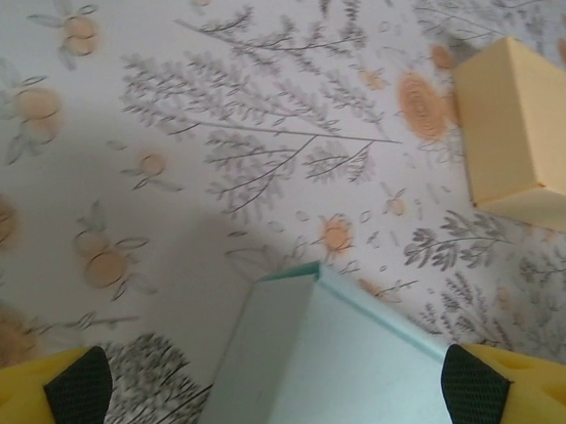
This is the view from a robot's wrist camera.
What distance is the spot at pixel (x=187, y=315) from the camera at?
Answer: 14 cm
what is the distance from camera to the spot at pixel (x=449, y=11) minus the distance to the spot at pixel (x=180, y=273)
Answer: 16 cm
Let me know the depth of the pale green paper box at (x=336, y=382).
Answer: 12 cm
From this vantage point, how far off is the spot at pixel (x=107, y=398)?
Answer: 9 cm
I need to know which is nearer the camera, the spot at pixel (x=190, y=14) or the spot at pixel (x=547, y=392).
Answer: the spot at pixel (x=547, y=392)
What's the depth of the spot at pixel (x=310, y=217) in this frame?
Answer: 19 cm
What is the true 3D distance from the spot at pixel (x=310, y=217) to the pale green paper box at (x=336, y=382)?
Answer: 8 cm
